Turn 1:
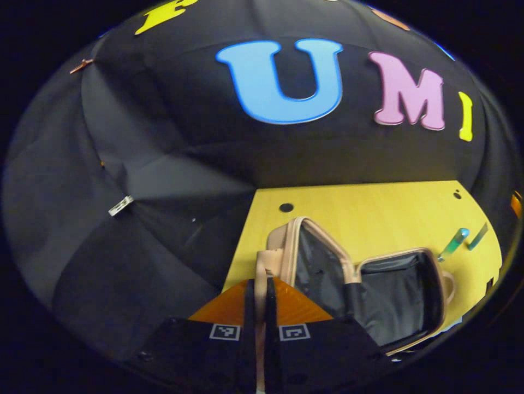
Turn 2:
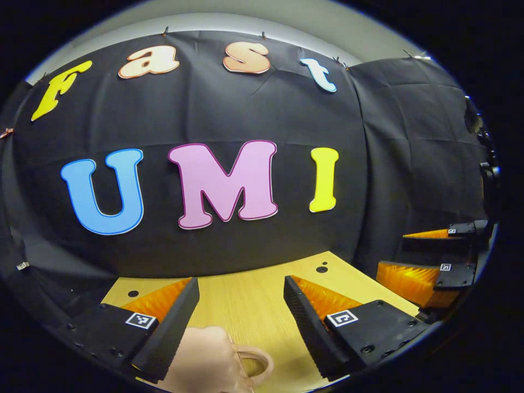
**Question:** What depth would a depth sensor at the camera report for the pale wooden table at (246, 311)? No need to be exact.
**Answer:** 49 cm

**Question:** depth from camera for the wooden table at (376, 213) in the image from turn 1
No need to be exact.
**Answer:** 53 cm

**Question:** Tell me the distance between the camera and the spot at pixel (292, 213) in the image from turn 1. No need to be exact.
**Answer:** 64 cm

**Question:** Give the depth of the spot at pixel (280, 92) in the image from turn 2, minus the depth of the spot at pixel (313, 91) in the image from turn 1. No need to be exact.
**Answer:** 20 cm

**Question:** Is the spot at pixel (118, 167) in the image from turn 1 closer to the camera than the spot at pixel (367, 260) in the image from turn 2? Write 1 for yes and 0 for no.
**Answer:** 1

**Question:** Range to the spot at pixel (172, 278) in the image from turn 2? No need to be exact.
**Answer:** 63 cm

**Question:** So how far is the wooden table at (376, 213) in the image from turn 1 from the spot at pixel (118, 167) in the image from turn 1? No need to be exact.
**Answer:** 96 cm

